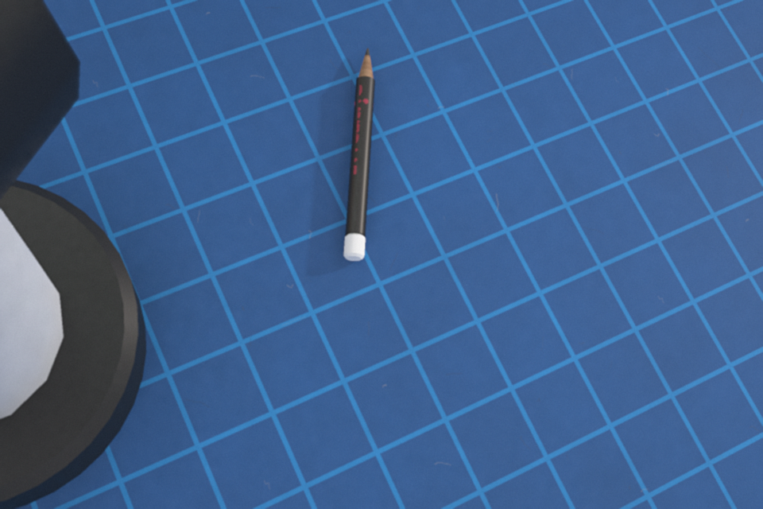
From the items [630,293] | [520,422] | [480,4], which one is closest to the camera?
[520,422]

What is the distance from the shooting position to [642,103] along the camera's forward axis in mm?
403

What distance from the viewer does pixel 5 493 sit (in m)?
0.286

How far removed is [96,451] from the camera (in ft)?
1.020

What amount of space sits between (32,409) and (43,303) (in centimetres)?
4.1

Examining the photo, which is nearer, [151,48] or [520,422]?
[520,422]

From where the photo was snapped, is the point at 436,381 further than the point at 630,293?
No

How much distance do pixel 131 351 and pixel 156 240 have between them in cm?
6.0

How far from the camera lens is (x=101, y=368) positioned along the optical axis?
0.983 ft

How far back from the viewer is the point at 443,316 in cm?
35.8

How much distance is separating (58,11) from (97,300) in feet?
0.464

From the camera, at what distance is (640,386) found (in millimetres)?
360

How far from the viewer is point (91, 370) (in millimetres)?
299

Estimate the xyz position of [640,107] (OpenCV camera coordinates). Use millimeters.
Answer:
(114, -65, 402)

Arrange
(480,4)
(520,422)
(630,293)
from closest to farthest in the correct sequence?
1. (520,422)
2. (630,293)
3. (480,4)

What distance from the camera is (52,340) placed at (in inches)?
11.40

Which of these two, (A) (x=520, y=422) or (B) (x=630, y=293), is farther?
(B) (x=630, y=293)

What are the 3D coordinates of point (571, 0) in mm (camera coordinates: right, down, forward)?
(86, -116, 415)

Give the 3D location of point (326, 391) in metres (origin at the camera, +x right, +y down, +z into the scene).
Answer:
(-0.021, 0.052, 0.343)

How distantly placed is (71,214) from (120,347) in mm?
51

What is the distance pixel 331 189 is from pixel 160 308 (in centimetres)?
8.2

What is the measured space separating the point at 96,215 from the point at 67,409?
3.45 inches

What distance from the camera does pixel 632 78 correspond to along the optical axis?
406 mm
